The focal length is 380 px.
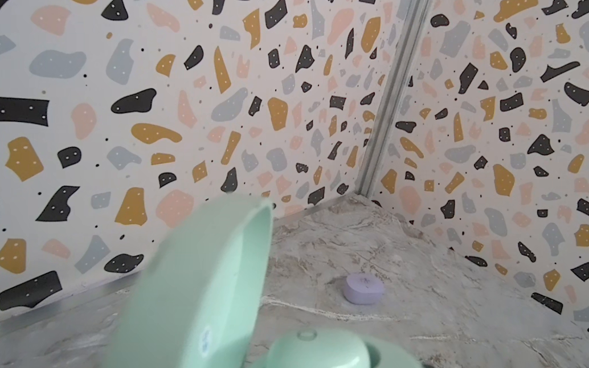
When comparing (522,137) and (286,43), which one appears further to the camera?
(522,137)

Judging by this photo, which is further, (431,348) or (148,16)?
(431,348)

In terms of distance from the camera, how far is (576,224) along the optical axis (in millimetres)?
664

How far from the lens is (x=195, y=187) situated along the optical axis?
56.1cm

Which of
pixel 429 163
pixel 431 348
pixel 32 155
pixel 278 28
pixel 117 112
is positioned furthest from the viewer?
pixel 429 163

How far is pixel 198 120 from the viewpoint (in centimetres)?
51.5

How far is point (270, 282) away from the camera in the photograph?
0.55m

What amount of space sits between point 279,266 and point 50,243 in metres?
0.29

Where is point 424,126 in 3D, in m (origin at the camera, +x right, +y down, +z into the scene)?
(0.293, -0.119, 0.827)

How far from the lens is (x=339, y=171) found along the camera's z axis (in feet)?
2.76

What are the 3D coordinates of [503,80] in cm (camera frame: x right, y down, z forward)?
(41.5, -19.1, 71.1)

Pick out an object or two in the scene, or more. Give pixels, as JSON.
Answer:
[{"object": "mint charging case", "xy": [183, 335]}]

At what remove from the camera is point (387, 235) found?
2.442 ft

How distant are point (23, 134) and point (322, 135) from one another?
47.1 centimetres

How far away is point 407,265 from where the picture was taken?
2.196 ft

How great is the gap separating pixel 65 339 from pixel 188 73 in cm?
29.5

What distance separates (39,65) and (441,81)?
2.278 ft

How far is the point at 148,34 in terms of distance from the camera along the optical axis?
0.42m
